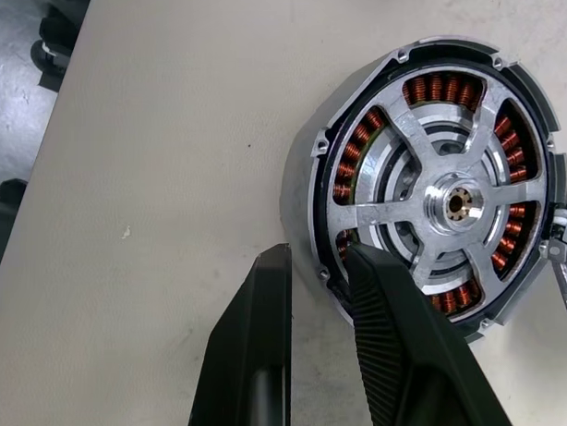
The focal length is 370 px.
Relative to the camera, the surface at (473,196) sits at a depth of 4.4 inches.
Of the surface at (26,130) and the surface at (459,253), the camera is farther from the surface at (26,130).
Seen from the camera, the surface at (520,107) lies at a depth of 4.4 inches.
